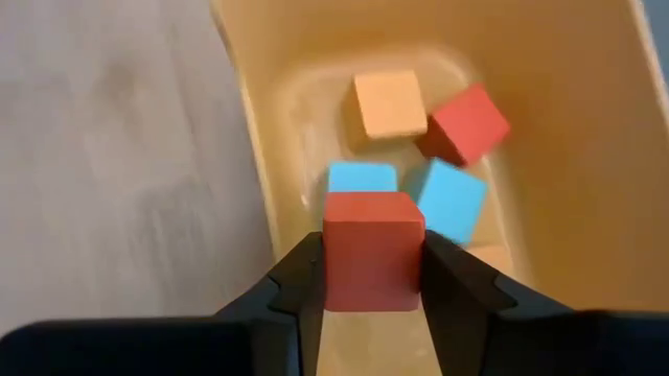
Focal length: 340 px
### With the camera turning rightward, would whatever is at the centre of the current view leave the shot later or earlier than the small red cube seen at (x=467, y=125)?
earlier

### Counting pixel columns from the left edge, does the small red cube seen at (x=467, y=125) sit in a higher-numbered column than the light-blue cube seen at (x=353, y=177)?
yes

